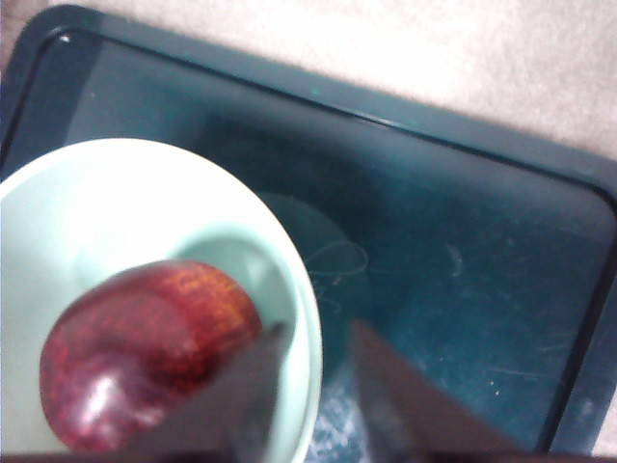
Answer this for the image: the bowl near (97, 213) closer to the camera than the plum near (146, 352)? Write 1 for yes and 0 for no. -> 0
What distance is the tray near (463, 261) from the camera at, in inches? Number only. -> 6.1
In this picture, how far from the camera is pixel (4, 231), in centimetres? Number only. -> 13.2
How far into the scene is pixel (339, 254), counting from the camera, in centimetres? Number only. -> 16.4
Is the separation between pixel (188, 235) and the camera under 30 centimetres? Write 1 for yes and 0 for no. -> 1
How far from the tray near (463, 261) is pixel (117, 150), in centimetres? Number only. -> 11.8
